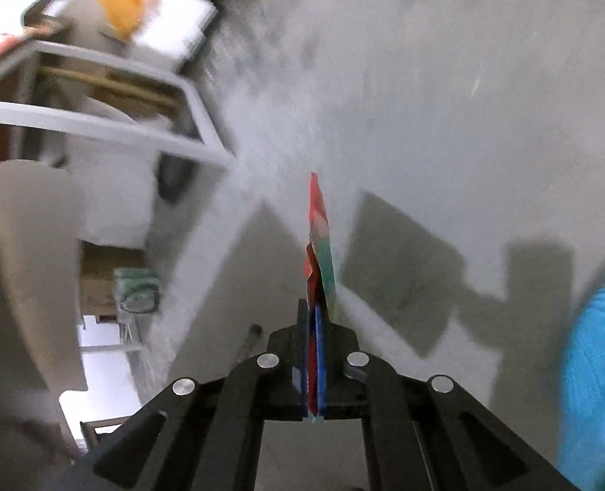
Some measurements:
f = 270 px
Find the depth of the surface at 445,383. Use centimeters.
6.4
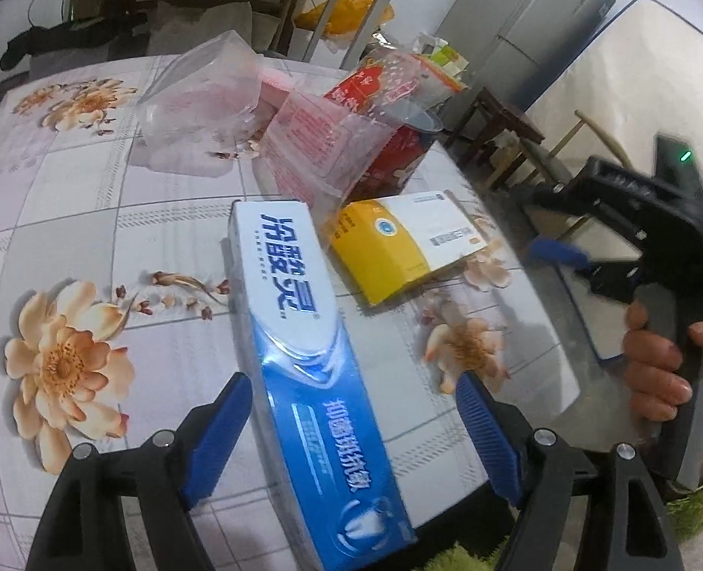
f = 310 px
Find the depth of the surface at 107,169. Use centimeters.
18.6
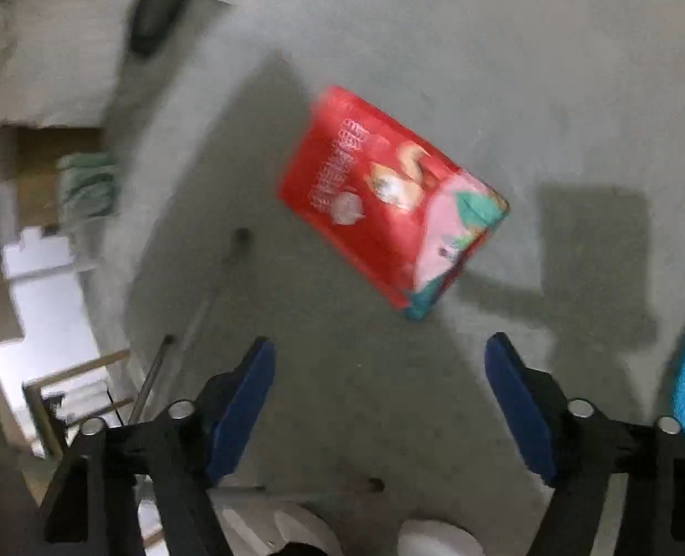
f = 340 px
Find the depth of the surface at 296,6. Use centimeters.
31.3
